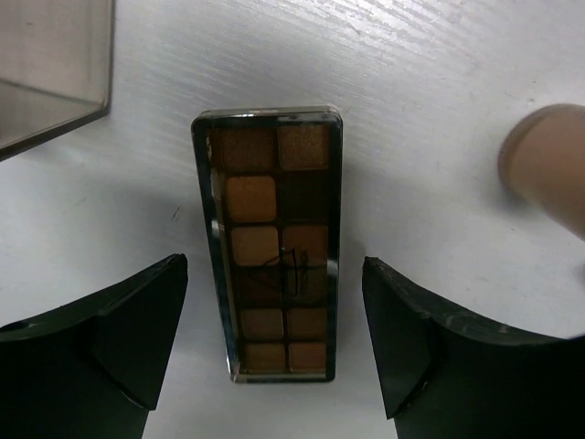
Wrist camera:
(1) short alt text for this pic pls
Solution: Makeup palette between black gripper fingers
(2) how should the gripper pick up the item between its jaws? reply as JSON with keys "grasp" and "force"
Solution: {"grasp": "close on the two long sides", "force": "gentle, the case could crack"}
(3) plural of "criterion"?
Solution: criteria
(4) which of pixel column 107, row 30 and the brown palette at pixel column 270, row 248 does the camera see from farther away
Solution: The brown palette at pixel column 270, row 248, I'd say.
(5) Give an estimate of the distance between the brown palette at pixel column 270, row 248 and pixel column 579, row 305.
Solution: Approximately 150mm.
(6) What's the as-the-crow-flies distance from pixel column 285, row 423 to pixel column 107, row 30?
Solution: Roughly 214mm.
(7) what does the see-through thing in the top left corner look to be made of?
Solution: clear plastic
